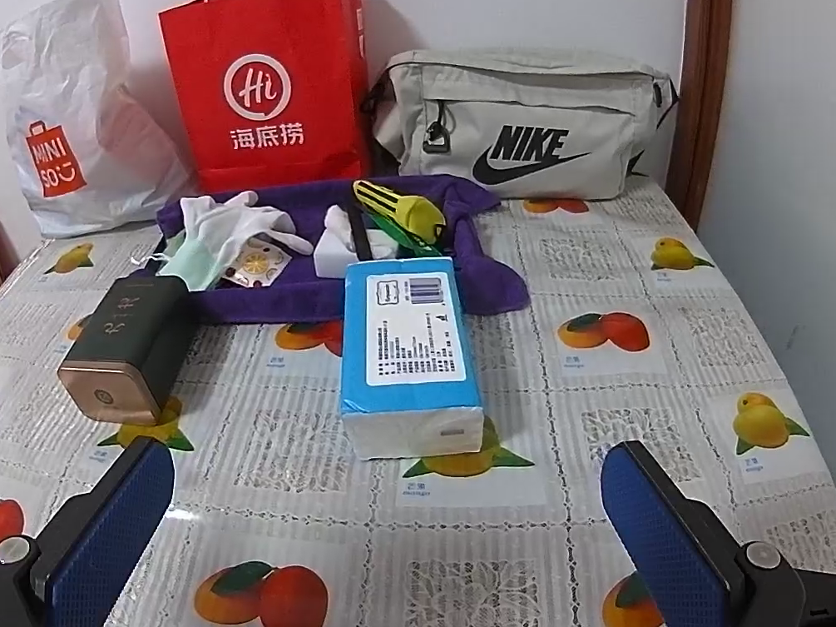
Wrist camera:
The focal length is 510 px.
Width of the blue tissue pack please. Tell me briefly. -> roughly 3.4 inches
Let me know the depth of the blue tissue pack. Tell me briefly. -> 12.3 inches from the camera.
